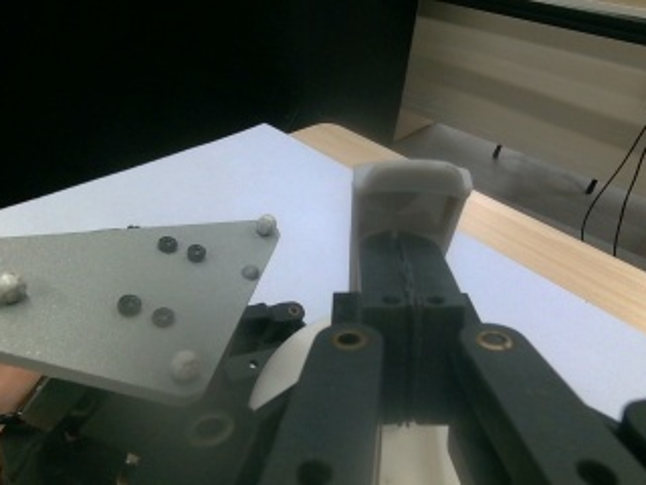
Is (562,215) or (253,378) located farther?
(562,215)

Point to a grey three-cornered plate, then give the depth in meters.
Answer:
(99,294), 0.094 meters

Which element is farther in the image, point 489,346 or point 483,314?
point 483,314

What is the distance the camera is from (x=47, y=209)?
403 millimetres

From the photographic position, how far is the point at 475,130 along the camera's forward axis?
4.779 ft

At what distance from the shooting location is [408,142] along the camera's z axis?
1.926 metres

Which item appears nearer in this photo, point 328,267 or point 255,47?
point 328,267

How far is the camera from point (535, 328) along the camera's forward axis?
291mm

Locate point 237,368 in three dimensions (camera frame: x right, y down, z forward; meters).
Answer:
(-0.029, 0.043, 0.152)

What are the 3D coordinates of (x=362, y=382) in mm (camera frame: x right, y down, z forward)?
(6, 19, 60)

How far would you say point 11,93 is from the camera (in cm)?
58.2

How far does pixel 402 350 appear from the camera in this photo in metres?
0.081

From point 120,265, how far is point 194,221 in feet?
0.967

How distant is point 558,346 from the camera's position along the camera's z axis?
27.9 centimetres

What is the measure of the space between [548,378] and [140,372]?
0.070 metres

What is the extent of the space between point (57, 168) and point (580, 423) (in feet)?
2.468

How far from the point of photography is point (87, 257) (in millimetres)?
100

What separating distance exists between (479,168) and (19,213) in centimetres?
164.8
